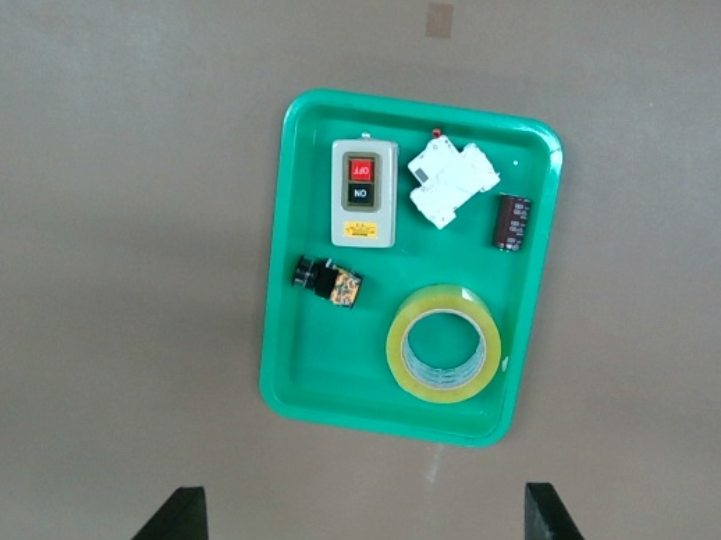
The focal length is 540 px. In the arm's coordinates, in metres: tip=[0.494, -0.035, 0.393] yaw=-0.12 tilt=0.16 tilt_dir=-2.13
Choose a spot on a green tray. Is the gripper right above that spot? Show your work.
Green tray: pixel (329, 369)
Spot straight below the gripper: (418, 261)
Gap right in the image ≈ -0.099 m
Gap up in the image ≈ -0.117 m
Image right, in the arm's axes = (cos(yaw), sin(yaw)) = (cos(-0.12), sin(-0.12)) = (0.993, -0.120)
Image up, in the arm's axes = (-sin(yaw), cos(yaw)) = (0.120, 0.993)
Move = gap right * image right + gap up * image up = -0.099 * (0.993, -0.120) + (-0.117) * (0.120, 0.993) = (-0.112, -0.104) m
Goal = tip + move = (0.494, -0.035) + (-0.112, -0.104) = (0.382, -0.139) m
Distance to move = sqrt((-0.112)^2 + (-0.104)^2) = 0.153 m
Lined up (within 0.02 m)? 0.153 >= 0.02, so no
